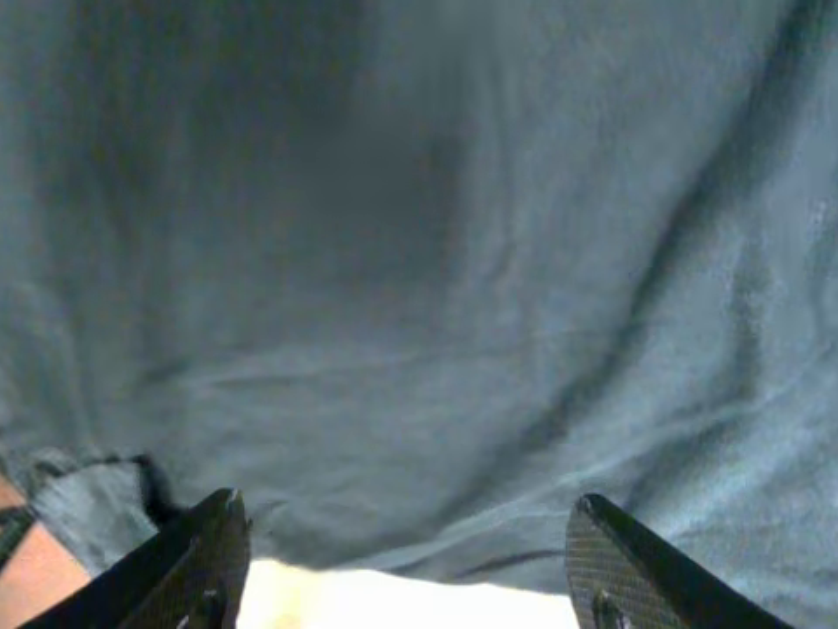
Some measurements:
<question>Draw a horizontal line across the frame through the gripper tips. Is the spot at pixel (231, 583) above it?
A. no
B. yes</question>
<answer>A</answer>
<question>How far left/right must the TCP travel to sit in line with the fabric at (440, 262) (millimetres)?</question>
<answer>12 millimetres to the right</answer>
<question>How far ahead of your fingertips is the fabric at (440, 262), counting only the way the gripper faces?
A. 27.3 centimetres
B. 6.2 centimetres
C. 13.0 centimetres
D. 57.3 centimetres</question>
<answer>C</answer>
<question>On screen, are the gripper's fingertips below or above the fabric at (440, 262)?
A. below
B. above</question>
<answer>A</answer>
